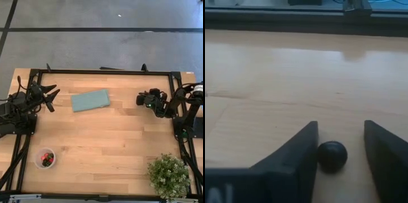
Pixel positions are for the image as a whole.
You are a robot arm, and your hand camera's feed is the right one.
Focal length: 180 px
Prompt: please estimate depth for the small round dark berry seen at (331, 156)
(Unit: centimeters) Number only.
Response: 8.3

Prompt: How wide do my fingers need to spread to hold the small round dark berry seen at (331, 156)? (Unit: centimeters) Number only.
Response: 1.4

